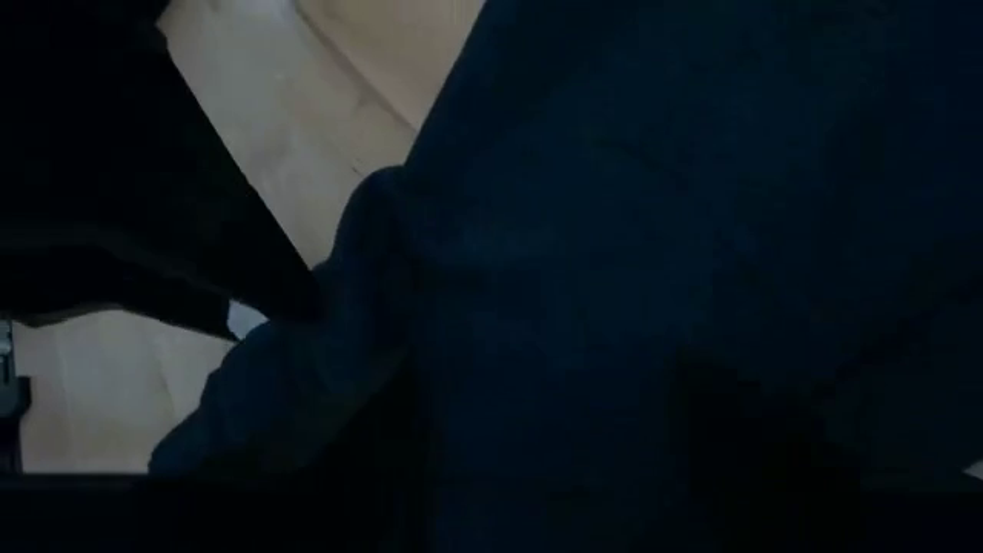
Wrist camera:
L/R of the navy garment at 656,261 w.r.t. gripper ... right
